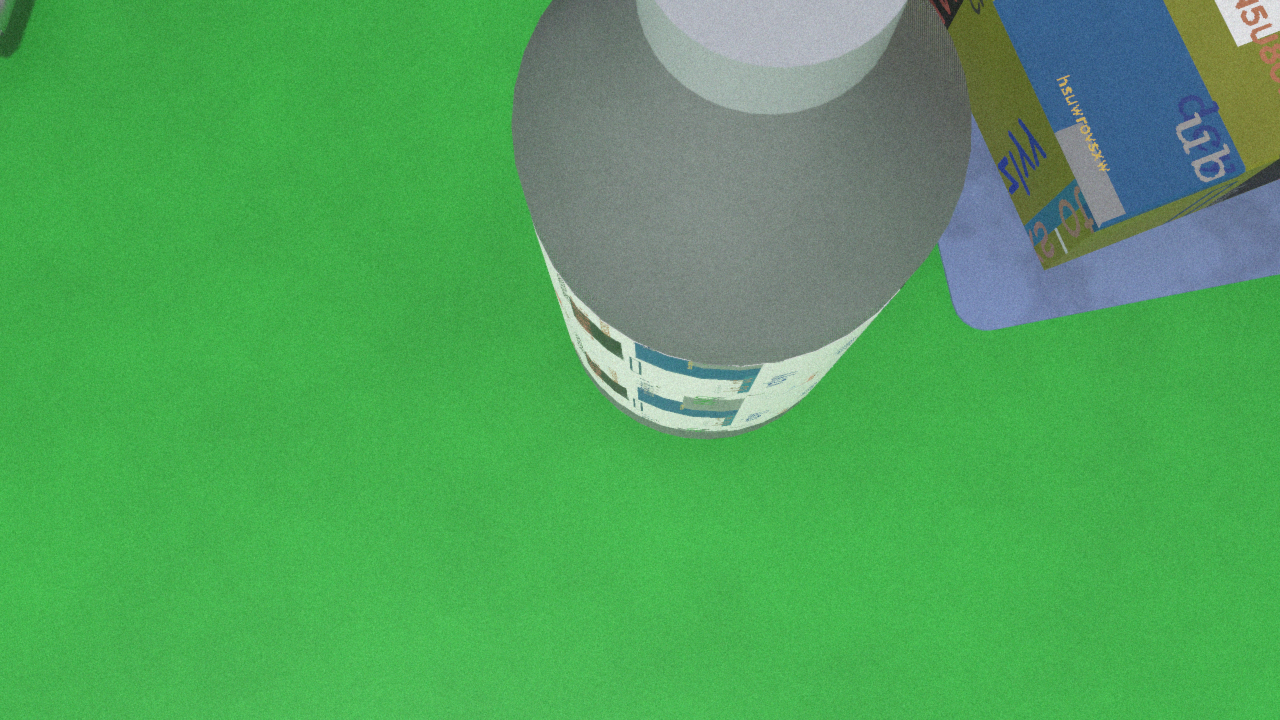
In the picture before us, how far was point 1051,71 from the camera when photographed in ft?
0.89

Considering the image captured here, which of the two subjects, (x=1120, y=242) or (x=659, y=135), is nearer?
(x=659, y=135)

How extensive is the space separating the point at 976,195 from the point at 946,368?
0.04 metres

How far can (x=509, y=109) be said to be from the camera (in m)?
0.31

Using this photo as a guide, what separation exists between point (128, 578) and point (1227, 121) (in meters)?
0.27

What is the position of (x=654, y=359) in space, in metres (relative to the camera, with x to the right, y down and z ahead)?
(0.002, 0.000, 0.201)

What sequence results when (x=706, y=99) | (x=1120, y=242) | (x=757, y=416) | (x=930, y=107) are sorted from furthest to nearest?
1. (x=1120, y=242)
2. (x=757, y=416)
3. (x=930, y=107)
4. (x=706, y=99)

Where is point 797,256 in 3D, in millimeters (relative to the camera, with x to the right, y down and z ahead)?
(21, -14, 163)

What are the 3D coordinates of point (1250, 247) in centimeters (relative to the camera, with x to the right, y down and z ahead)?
(14.8, -2.7, 30.3)

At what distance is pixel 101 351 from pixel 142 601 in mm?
61

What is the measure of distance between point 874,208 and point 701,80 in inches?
1.50

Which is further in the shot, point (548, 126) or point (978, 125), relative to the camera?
point (978, 125)

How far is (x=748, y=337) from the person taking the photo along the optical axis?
0.17m

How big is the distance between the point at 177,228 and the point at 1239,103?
0.25m

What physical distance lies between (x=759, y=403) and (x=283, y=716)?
136 mm

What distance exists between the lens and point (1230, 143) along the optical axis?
0.27m

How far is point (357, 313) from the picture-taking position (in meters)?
0.30

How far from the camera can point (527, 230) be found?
30.6cm

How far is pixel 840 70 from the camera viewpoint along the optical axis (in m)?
0.13

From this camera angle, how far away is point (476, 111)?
0.31 meters

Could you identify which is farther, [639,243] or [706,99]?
[639,243]

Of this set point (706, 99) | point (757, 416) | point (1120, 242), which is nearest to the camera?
point (706, 99)

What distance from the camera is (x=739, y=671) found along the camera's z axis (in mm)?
288
